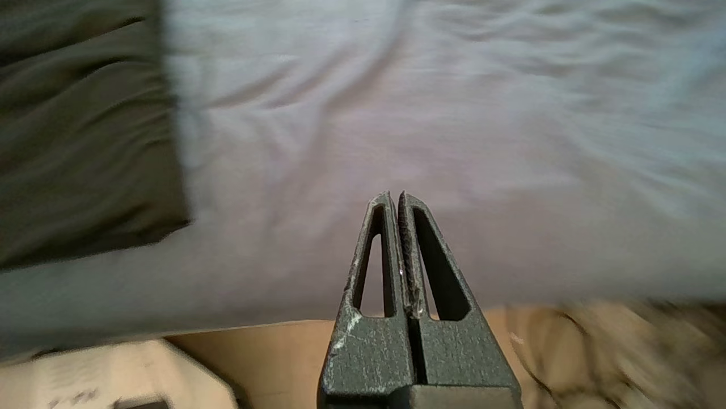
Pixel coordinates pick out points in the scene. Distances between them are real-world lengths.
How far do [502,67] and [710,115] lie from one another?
0.948ft

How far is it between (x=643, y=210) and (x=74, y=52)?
630 millimetres

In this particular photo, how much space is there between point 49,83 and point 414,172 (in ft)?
1.234

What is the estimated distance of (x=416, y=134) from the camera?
1.416 ft

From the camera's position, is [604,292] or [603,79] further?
[603,79]

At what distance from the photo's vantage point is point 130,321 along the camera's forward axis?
324 millimetres

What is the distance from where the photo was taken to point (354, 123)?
16.74 inches

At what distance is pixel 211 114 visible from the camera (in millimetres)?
406

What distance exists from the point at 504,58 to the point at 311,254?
1.273 feet

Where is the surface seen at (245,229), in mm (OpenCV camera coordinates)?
(-115, 23, 359)

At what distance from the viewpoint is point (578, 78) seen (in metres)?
0.510

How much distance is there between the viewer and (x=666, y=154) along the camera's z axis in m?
0.452

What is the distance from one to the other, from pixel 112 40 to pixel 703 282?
2.276ft

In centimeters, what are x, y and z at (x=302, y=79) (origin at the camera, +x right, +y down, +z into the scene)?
(-7.4, -15.5, 44.5)

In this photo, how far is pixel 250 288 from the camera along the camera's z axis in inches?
13.44

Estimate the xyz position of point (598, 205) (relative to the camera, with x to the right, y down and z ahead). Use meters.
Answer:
(0.264, -0.001, 0.401)

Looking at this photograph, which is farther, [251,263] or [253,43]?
[253,43]

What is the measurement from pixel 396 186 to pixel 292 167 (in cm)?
11.4

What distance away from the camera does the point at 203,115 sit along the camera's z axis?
40.3cm

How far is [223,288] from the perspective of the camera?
33.8 cm
